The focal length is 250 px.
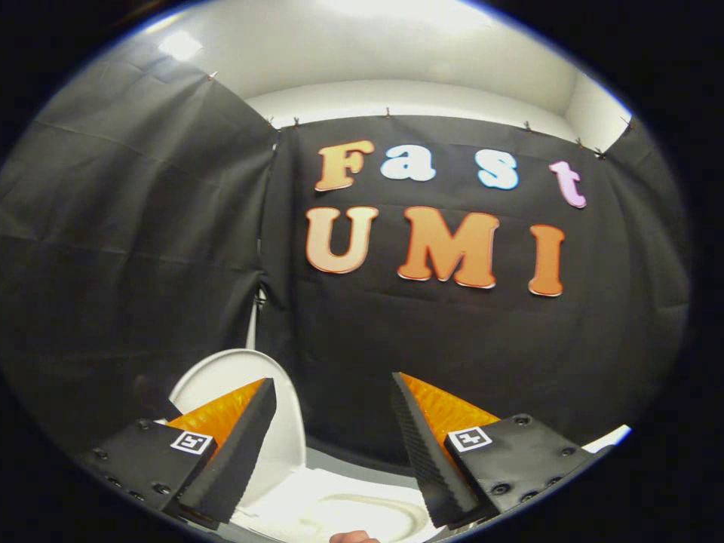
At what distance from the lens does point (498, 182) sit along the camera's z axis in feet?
3.02

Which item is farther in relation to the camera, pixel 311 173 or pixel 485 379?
pixel 311 173

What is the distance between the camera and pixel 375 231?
1074mm

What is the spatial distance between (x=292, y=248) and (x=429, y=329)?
0.82 metres

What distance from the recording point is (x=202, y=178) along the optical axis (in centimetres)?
85.0

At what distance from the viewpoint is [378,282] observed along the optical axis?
1.04 m

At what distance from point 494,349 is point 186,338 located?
1.26 meters

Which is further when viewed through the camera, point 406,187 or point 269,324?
point 269,324

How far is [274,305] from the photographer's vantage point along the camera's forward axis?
126.7cm

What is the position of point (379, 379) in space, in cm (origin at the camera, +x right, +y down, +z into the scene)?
(8.9, 54.4, 99.3)

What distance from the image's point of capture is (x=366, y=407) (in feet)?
3.29

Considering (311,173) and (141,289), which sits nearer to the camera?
(141,289)

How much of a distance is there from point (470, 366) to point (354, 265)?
71.0 centimetres

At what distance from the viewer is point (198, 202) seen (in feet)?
2.79

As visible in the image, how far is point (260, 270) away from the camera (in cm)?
127.5

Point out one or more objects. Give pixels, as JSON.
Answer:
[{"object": "white toilet lid", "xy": [286, 422]}]

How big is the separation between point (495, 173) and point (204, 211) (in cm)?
131.1

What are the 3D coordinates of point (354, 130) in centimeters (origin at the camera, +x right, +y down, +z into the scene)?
(-1.7, -93.9, 121.3)
